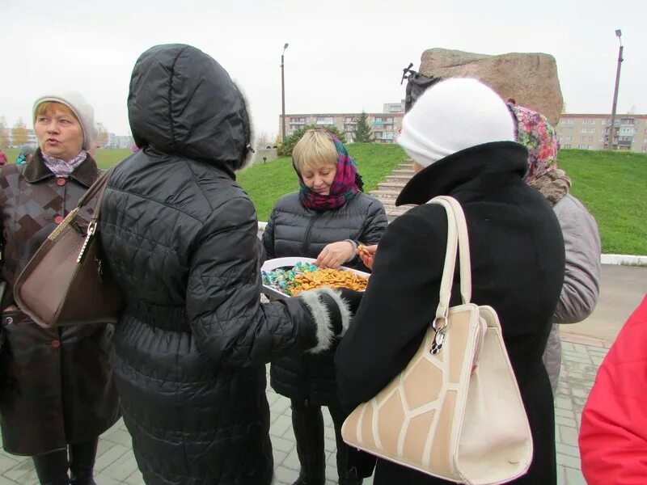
* **distance the purple patterned scarf located at (338, 183) to the white tray located at (289, 266):** 1 ft
* **estimated depth of the white knit hat located at (454, 120):** 4 ft
